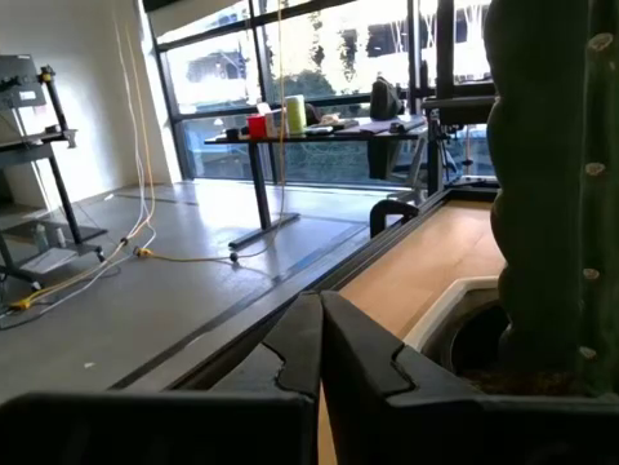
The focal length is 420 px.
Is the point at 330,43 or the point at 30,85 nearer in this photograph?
the point at 30,85

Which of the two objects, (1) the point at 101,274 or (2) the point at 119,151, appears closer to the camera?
(1) the point at 101,274

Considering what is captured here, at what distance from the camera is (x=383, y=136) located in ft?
7.208

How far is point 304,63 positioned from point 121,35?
2460mm

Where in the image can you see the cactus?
(587,194)

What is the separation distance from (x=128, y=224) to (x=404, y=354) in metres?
4.186

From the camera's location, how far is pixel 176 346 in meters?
1.934

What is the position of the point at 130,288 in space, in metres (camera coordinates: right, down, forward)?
(-1.151, 0.361, 2.597)

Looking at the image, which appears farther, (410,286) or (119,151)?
(119,151)

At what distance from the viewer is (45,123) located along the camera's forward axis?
315.8 centimetres

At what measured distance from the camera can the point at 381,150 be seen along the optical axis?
315.0 cm

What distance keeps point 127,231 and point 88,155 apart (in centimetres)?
158.0

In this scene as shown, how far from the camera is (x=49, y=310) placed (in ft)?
7.912

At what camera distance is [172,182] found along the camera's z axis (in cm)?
518.9

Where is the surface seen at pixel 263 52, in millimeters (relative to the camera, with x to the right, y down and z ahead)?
(-457, -1768, 4081)

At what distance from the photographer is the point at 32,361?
1.929 m

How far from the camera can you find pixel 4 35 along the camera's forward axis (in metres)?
3.761

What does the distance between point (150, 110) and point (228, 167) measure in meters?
1.246
